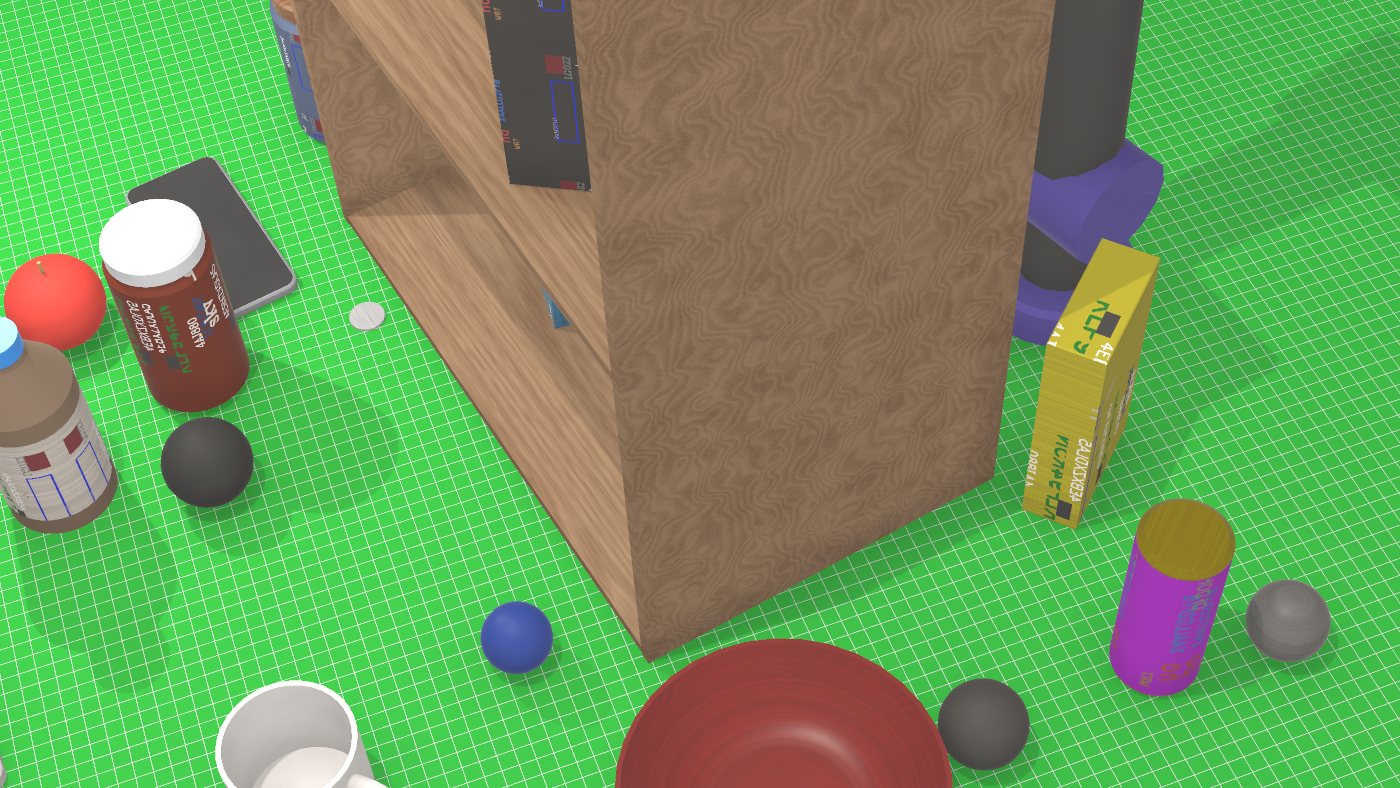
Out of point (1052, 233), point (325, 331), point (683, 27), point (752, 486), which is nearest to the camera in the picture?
point (683, 27)

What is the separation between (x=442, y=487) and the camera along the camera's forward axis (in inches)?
53.48

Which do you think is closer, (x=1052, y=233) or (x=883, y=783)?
(x=883, y=783)

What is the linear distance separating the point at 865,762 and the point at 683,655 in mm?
130

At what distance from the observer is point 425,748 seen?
1.246 m

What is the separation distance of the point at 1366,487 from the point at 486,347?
569 mm

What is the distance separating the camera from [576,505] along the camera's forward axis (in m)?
1.337

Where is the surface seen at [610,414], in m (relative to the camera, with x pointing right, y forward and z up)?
(-0.058, 1.379, -0.013)

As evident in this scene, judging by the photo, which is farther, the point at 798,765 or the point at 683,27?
the point at 798,765

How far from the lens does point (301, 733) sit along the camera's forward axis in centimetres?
123.1

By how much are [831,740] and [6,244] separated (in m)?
0.689

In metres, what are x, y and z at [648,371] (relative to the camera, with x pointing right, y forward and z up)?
(-0.026, 1.065, 0.011)

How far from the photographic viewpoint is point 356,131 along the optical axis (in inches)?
56.68

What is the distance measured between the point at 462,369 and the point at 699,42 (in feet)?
1.745

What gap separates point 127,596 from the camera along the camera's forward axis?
1317 mm

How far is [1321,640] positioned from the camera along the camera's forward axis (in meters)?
1.235

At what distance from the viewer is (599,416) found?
1.379m
